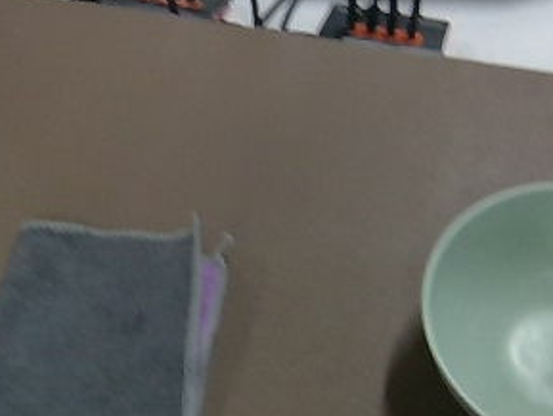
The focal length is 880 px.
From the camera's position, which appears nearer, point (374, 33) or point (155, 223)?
point (155, 223)

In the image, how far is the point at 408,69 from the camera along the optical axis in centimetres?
56.2

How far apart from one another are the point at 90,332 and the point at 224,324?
0.235 ft

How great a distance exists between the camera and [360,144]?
1.753ft

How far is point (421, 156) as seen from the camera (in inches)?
20.79

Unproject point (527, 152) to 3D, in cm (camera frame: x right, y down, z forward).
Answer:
(14.4, -3.2, 52.7)

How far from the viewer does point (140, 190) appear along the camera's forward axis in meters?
0.52

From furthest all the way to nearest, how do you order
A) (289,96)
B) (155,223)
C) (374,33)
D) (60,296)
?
1. (374,33)
2. (289,96)
3. (155,223)
4. (60,296)

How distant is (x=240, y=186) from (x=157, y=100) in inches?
3.42

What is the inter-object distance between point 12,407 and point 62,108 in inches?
8.01

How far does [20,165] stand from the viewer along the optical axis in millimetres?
537

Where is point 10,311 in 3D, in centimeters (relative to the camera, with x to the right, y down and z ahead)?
(-14.5, 5.7, 47.4)

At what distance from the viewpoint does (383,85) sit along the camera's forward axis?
55.7 centimetres

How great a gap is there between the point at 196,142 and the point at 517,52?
28.3cm

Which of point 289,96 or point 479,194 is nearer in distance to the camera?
point 479,194

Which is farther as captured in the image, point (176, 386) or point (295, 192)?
point (295, 192)

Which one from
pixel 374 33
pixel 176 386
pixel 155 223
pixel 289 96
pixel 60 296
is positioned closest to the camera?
pixel 176 386

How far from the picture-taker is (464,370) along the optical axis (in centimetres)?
42.3

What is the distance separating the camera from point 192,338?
1.502 feet

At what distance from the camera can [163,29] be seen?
0.59 m

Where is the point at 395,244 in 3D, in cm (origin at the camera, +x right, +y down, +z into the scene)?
(6.5, 2.0, 49.7)

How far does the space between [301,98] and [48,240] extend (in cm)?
17.9

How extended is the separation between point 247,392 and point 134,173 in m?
0.15
